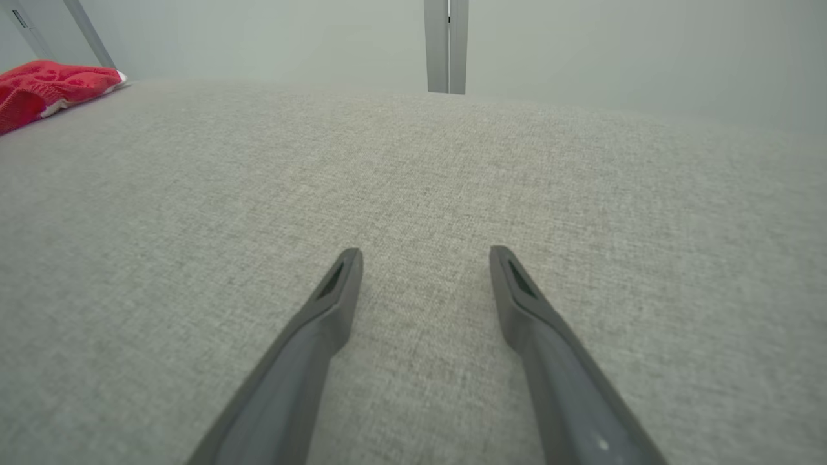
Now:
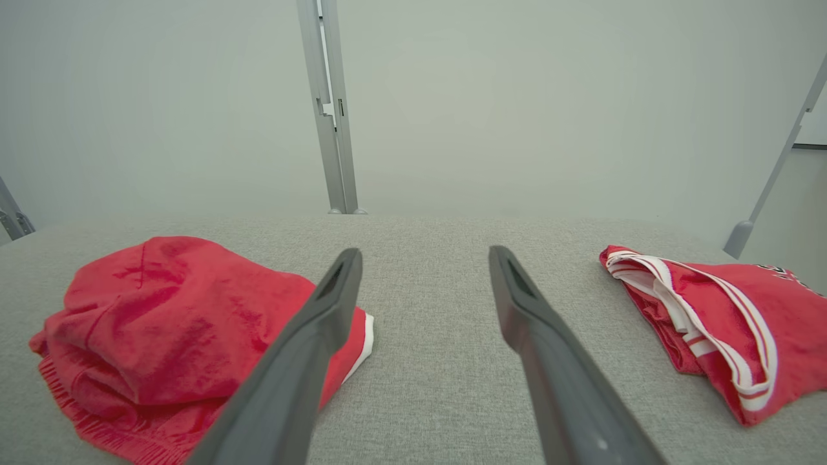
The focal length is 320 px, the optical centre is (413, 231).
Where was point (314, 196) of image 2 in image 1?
[409, 75]
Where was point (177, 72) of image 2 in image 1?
out of view
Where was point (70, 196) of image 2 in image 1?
[161, 64]
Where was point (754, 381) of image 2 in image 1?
out of view
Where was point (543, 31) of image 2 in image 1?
out of view
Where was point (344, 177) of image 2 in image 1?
[452, 46]
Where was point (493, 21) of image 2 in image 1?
out of view
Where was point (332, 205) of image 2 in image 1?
[430, 90]
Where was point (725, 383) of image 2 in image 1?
out of view
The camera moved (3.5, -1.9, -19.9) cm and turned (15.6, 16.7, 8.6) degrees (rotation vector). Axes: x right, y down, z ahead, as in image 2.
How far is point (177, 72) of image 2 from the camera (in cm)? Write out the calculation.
Same point in image 1: out of view, so can't triangulate
Estimated depth ≈ 69.6 cm
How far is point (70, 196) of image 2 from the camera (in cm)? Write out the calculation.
Same point in image 1: (161, 64)
Lens distortion: too large to triangulate
Estimated depth ≈ 88.4 cm
